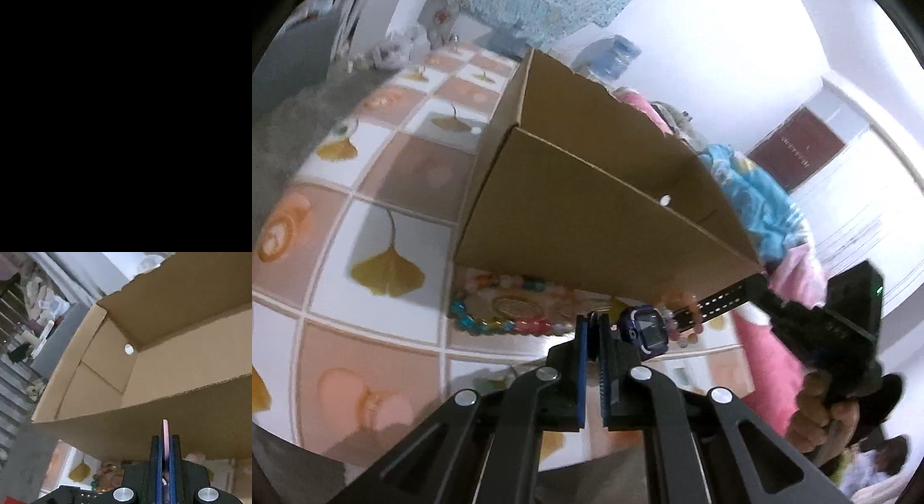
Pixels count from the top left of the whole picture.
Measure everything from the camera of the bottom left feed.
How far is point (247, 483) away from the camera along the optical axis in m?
0.165

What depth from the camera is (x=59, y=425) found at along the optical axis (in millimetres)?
234

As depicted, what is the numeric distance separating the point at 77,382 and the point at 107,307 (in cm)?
11.7

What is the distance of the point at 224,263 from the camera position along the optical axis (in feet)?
0.838

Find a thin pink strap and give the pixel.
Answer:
(164, 437)

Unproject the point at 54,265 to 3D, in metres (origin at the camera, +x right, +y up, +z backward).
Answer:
(-0.572, 0.848, -1.771)

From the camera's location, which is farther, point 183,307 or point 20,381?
point 20,381

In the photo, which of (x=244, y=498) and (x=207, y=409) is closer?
(x=207, y=409)

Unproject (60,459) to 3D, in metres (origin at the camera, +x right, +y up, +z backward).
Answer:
(-0.115, -0.135, -0.408)

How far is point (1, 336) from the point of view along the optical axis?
249.6cm

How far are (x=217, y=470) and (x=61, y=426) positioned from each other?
14.7 centimetres

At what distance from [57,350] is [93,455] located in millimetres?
1439

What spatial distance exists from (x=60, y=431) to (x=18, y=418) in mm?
2522

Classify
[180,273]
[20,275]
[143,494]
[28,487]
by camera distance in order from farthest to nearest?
[20,275]
[28,487]
[180,273]
[143,494]

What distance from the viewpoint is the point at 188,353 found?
1.042ft

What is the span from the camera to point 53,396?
1.046 ft

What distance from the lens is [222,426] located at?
0.144 metres

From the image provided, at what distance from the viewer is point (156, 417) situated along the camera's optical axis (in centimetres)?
15.5
